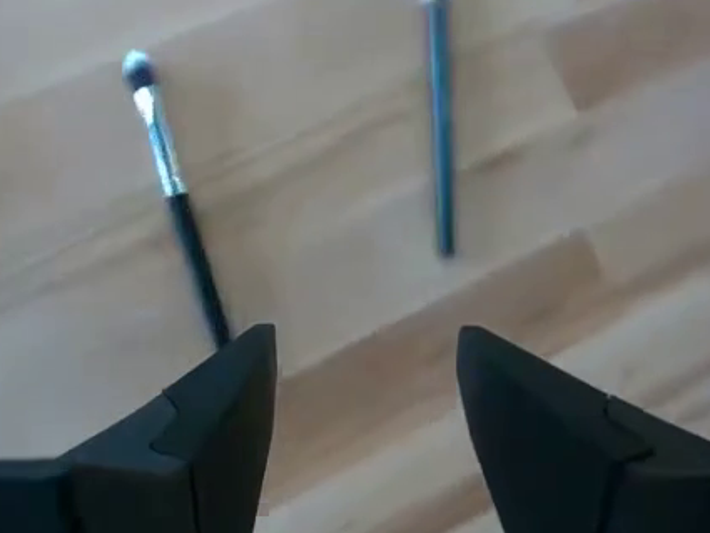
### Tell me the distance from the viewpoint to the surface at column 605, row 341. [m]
0.235 meters

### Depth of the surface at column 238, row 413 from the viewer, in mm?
73 millimeters

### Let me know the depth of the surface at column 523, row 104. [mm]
223 millimeters

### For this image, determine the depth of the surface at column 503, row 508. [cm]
8.8 centimeters

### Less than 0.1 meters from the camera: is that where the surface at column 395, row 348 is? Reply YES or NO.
NO

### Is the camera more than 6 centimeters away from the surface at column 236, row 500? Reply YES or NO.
YES

